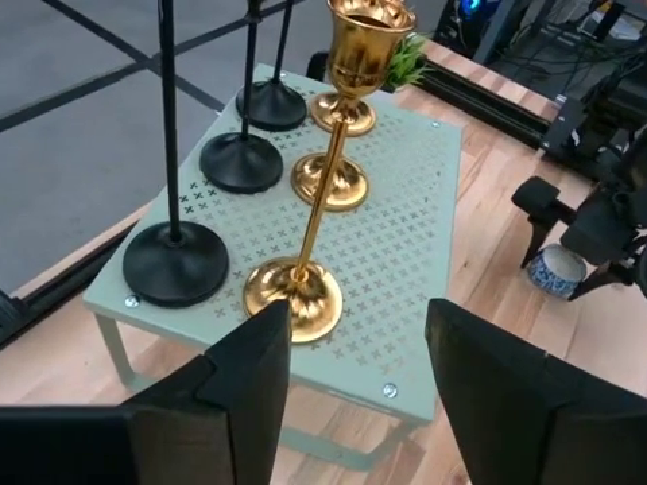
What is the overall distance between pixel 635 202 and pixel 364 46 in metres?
0.363

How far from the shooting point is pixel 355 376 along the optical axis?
27.1cm

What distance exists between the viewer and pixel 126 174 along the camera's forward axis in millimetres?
1697

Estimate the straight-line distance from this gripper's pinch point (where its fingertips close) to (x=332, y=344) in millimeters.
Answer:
178

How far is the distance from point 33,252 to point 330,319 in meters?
1.474

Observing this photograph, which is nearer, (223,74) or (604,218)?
(604,218)

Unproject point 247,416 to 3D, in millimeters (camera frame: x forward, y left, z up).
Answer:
(67, 12, -27)

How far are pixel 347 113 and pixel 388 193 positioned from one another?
213 millimetres

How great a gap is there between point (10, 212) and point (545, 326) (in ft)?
5.495

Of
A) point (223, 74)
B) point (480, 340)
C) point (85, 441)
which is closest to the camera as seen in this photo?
point (85, 441)

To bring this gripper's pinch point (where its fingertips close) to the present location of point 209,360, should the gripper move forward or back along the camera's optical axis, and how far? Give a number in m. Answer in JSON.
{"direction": "back", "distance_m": 0.037}

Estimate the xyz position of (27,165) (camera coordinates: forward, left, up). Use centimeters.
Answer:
(163.3, 111.9, 29.3)

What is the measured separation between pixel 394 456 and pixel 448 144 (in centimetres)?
30.5

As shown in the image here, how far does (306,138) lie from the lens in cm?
41.1

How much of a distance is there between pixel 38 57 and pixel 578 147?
2.335m

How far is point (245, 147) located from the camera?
354 mm

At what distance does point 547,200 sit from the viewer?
1.649 ft

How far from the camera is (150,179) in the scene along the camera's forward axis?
1706 millimetres

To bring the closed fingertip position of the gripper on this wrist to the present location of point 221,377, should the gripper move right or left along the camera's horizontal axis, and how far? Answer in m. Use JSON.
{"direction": "left", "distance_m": 0.025}

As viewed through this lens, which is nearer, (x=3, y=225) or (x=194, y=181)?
(x=194, y=181)

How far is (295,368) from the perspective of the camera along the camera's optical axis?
267 mm

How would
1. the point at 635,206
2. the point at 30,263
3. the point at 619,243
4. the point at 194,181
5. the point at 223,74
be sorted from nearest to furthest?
the point at 194,181, the point at 635,206, the point at 619,243, the point at 30,263, the point at 223,74

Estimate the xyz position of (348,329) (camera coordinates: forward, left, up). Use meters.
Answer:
(0.291, -0.017, -0.058)

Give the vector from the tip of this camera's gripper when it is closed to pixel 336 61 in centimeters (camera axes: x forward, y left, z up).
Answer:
(3.7, 0.5, 8.1)

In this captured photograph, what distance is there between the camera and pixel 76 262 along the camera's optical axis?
1.435 ft

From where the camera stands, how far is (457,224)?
0.597 meters
